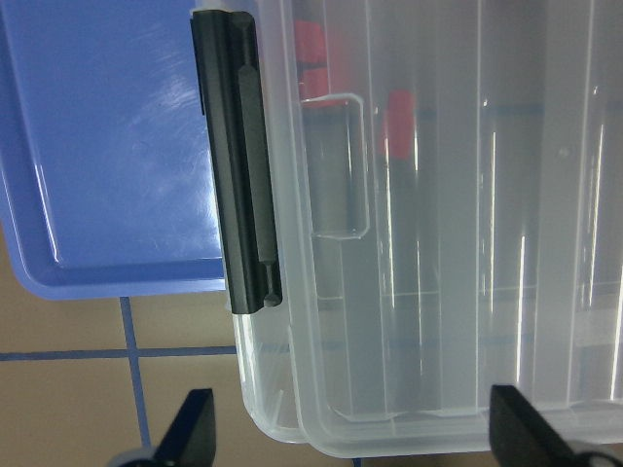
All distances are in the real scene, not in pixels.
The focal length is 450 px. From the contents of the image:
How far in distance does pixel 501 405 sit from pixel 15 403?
0.570 metres

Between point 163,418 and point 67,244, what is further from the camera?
point 163,418

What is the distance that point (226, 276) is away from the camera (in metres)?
0.299

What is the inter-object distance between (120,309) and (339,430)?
281 millimetres

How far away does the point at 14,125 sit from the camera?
0.420 metres

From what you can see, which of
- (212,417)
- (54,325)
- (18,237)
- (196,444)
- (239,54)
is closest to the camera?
(196,444)

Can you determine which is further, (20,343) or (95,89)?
(20,343)

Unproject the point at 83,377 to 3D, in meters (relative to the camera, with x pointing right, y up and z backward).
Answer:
(-0.261, -0.162, -0.503)

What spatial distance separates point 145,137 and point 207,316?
0.194 m

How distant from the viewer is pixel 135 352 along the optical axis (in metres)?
0.495

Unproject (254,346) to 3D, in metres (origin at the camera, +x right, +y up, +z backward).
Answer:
(-0.041, -0.077, -0.305)

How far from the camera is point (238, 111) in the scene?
0.875ft

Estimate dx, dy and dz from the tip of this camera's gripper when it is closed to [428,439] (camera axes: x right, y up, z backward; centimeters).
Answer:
(6.8, -8.8, -15.8)

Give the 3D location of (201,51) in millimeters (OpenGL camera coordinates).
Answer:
(-64, 103, -254)

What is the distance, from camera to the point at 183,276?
0.450 m

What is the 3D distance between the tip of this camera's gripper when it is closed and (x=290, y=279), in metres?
0.154

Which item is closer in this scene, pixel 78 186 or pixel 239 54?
pixel 239 54

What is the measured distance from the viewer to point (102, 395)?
1.670 ft

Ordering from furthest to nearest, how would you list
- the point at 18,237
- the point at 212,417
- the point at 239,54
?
1. the point at 18,237
2. the point at 239,54
3. the point at 212,417

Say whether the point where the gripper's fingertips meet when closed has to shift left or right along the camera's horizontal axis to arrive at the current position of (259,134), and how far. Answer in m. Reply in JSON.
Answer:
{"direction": "left", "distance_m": 0.046}

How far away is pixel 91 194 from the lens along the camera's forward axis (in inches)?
17.55

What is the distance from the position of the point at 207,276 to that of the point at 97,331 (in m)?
0.149

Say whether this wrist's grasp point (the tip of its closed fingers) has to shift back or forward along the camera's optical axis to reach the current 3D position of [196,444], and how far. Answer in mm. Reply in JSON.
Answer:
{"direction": "back", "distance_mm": 36}

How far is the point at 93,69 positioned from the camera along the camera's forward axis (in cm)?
41.5

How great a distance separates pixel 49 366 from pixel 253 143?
40.0cm

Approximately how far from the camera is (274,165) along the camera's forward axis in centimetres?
31.1

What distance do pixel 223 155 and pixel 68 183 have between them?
0.256m
